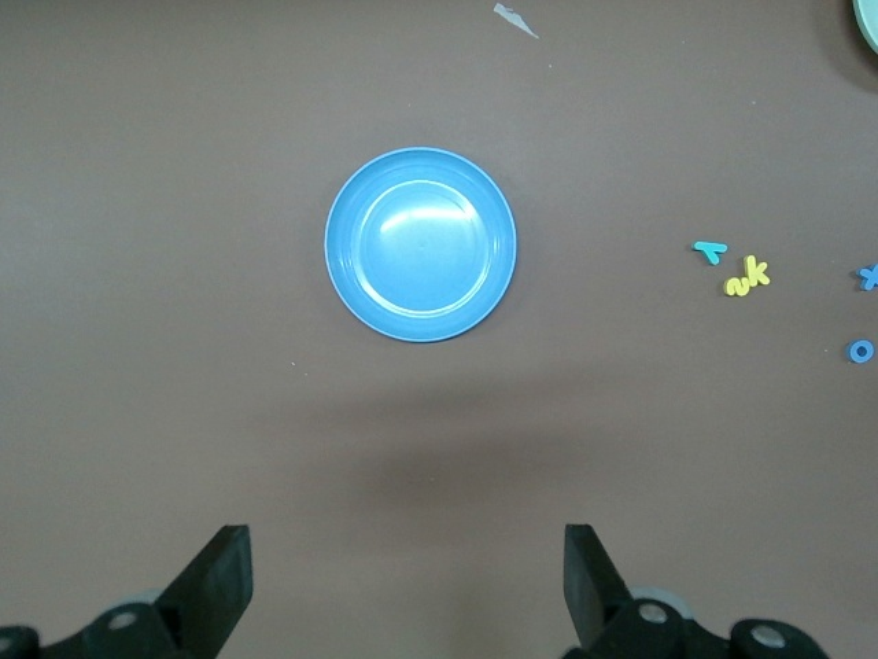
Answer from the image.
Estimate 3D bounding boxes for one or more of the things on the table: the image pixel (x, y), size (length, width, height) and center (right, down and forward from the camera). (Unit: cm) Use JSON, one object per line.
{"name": "blue plate", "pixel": [420, 242], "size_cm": [19.4, 19.1, 1.8], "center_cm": [-1.9, -8.7, 56.1]}

